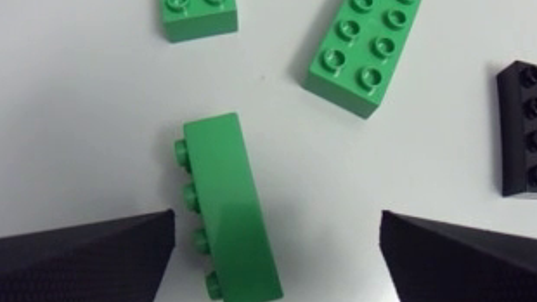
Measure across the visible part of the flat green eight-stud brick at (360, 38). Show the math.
Physical size ≈ 3.1 cm
Opposite edges: (331, 23), (399, 58)
Size in the image = sqrt((399 - 331)^2 + (58 - 23)^2) = 76 px
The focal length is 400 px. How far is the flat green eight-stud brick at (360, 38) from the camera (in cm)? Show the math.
Depth = focal length * physical size / size in the image = 400 * 3.1 / 76 = 16.3 cm
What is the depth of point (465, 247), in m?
0.067
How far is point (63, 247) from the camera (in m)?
0.060
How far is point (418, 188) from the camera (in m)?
0.161
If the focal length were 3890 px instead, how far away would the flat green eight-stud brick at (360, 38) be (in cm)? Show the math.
Depth = focal length * physical size / size in the image = 3890 * 3.1 / 76 = 158.7 cm
